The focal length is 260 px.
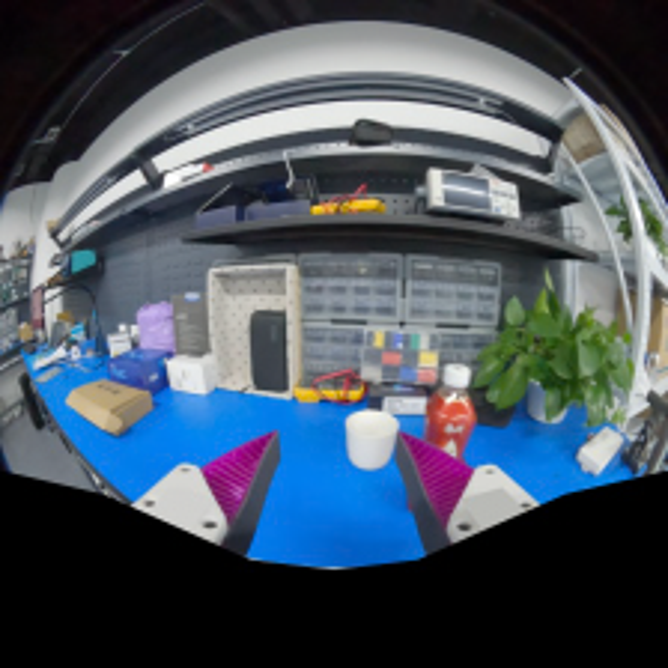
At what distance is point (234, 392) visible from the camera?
0.708m

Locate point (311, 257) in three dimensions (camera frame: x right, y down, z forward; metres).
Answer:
(-0.065, -0.202, 0.686)

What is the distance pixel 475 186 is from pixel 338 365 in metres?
0.580

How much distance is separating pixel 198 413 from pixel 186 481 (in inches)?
23.06

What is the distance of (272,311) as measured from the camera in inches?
26.17

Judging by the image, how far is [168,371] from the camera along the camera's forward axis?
0.672 metres

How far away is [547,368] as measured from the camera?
0.375 metres

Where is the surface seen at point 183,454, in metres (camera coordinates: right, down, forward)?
(-0.296, 0.238, 0.400)

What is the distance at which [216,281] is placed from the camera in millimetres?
685

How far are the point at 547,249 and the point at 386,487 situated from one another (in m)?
0.712

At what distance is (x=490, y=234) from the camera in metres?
0.484

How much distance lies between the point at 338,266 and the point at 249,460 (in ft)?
2.019

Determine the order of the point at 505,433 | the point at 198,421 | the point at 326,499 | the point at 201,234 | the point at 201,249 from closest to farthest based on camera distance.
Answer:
the point at 326,499 → the point at 505,433 → the point at 198,421 → the point at 201,234 → the point at 201,249

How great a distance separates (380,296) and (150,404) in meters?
0.680

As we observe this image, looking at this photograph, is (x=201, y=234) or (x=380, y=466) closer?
(x=380, y=466)

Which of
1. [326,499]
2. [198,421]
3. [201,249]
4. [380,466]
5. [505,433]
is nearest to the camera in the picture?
[326,499]

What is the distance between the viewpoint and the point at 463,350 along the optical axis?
0.667 m

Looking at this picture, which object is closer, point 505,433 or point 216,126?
point 505,433

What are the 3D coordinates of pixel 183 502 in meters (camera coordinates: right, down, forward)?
(-0.054, 0.061, 0.065)

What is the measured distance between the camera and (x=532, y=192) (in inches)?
22.54

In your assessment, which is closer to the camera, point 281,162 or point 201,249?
point 281,162

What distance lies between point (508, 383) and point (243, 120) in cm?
97.7

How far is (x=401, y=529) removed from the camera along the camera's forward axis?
26.7 cm
